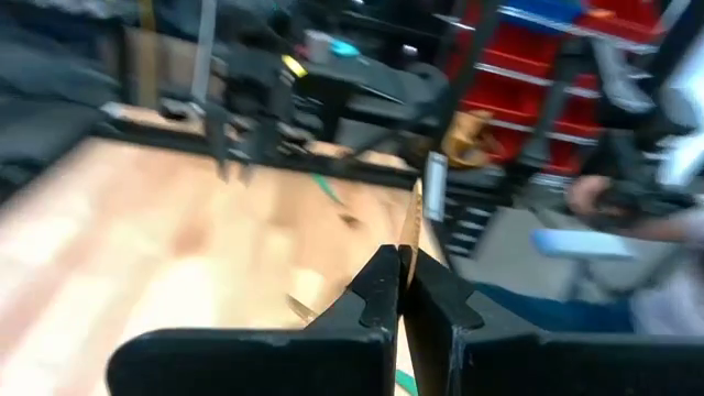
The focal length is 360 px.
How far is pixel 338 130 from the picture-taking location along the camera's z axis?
46.19 inches

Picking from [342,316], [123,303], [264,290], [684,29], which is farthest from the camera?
[684,29]

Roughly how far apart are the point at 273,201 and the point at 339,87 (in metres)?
0.535

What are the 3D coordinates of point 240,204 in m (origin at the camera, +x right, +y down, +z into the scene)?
(-0.218, 0.004, 0.676)

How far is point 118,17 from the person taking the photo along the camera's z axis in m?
1.737

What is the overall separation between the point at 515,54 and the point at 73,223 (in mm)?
2430

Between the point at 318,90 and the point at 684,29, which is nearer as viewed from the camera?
the point at 318,90

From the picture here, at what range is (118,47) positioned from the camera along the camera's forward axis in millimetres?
2105

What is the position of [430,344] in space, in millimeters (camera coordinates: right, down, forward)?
(15, 29, 71)

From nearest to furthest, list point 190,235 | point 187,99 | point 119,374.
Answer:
point 119,374 → point 187,99 → point 190,235

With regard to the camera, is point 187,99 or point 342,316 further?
point 187,99

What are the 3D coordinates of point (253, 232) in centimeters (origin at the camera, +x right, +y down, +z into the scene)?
(-17.7, 5.4, 61.9)

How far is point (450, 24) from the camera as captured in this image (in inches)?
88.70

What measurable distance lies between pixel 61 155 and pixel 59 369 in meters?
0.440

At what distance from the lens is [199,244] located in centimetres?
56.5

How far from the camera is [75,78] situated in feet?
9.211

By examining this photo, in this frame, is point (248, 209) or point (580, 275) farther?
point (580, 275)

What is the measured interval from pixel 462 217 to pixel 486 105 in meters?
1.764

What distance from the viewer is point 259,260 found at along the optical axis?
570 millimetres

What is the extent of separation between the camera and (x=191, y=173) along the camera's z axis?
71.7cm

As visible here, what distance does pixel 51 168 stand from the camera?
618mm

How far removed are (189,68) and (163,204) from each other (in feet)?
9.844

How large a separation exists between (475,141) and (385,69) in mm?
627
